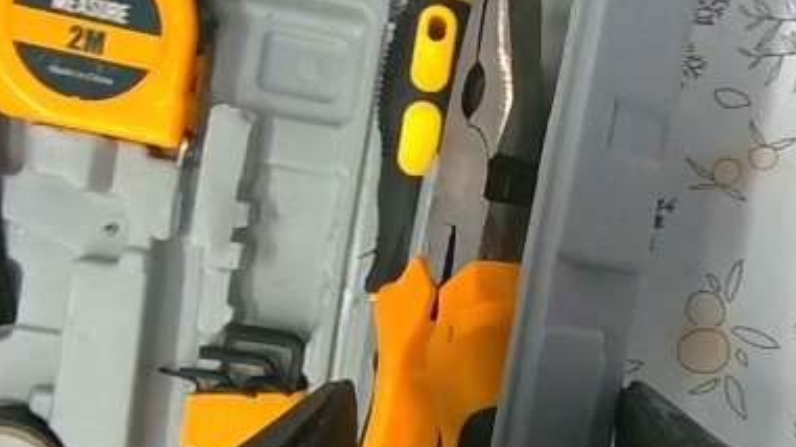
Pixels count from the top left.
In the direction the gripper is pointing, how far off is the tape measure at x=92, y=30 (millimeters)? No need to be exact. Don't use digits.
one hundred fifteen millimetres
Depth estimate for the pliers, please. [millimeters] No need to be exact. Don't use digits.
one hundred fifty-two millimetres
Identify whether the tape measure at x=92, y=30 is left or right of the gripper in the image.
left
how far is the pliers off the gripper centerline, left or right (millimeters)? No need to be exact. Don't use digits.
left seven millimetres
